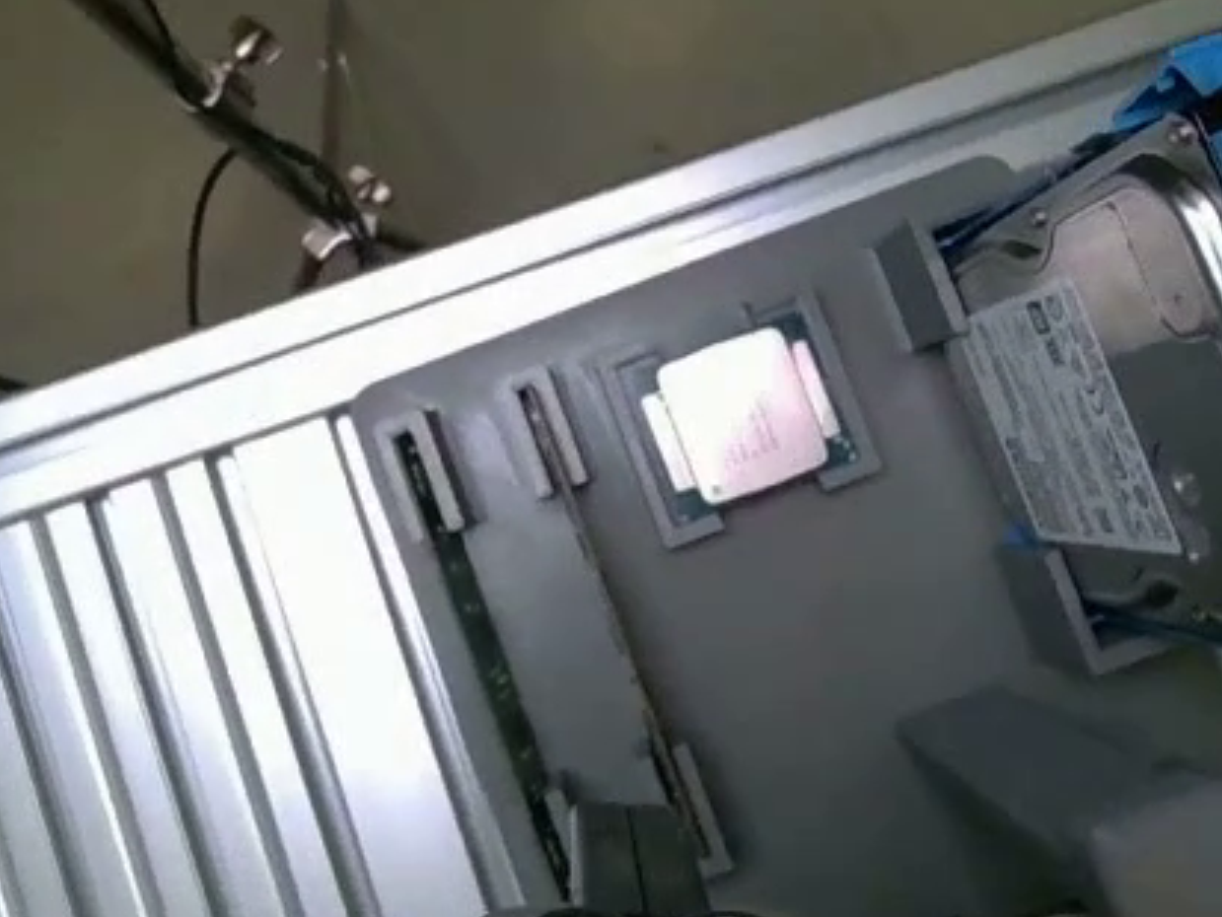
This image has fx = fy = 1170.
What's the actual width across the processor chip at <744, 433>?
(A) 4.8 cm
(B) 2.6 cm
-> A
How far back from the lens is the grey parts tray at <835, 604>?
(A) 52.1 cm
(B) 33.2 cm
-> B
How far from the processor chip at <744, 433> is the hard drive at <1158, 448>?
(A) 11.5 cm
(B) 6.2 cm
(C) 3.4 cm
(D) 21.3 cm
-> A
